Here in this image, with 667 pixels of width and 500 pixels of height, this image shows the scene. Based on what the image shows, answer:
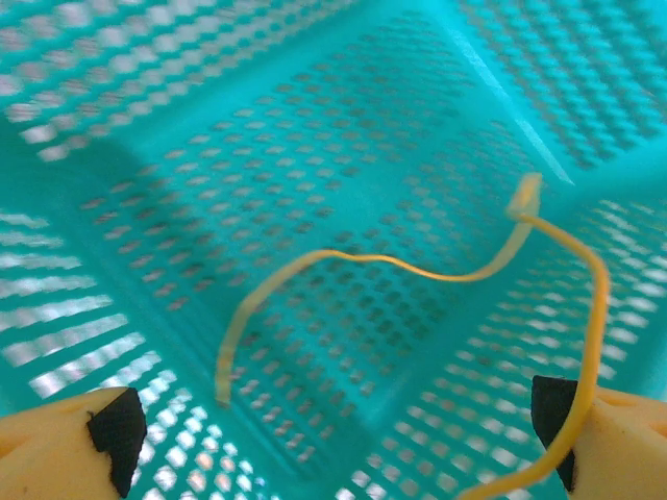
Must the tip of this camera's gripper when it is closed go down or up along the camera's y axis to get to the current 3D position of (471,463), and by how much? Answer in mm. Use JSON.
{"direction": "down", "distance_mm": 45}

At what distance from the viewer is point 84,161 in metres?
0.194

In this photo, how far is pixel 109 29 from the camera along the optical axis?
17.2 cm

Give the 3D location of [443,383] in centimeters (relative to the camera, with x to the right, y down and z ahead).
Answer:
(5.3, 6.7, 20.1)

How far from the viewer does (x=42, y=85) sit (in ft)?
0.554

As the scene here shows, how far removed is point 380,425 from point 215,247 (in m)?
0.123

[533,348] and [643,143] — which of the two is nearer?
[533,348]

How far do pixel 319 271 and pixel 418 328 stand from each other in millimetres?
70

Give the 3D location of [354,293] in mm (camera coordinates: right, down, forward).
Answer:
(10, 25, 233)

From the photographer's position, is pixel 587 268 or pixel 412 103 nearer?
pixel 587 268

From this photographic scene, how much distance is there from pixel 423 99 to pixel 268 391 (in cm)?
21.7

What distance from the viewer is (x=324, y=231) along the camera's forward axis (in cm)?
23.5

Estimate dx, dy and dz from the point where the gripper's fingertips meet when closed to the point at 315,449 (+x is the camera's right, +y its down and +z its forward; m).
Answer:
(-0.012, 0.065, 0.111)

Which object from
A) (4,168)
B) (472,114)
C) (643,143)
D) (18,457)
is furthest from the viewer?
(472,114)

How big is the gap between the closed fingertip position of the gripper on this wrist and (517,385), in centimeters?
11.2

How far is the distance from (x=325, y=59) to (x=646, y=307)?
22.2cm

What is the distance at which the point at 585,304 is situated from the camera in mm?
188

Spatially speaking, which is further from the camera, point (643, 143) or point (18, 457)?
point (643, 143)

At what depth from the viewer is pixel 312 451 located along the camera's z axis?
8.01 inches

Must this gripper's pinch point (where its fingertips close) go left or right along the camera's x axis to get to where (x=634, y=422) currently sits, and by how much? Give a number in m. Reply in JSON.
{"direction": "right", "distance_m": 0.050}

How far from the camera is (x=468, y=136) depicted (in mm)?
290

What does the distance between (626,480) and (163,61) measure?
0.762 feet

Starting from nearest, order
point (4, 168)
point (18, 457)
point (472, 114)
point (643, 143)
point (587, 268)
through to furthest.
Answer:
point (18, 457)
point (4, 168)
point (587, 268)
point (643, 143)
point (472, 114)

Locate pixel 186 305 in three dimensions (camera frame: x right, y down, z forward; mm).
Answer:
(-73, 27, 198)

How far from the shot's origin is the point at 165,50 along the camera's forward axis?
19.9 cm

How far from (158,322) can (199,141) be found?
0.319ft

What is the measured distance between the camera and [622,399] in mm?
79
